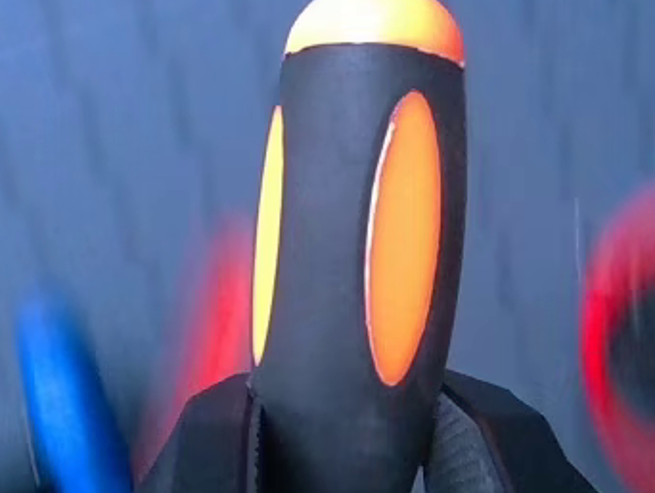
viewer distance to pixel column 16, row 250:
9.0 inches
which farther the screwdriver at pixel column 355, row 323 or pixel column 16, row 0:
pixel column 16, row 0
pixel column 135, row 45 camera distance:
8.7 inches
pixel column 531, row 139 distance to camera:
9.7 inches
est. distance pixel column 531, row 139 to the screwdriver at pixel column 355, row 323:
7.1 inches
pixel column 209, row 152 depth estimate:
9.0 inches
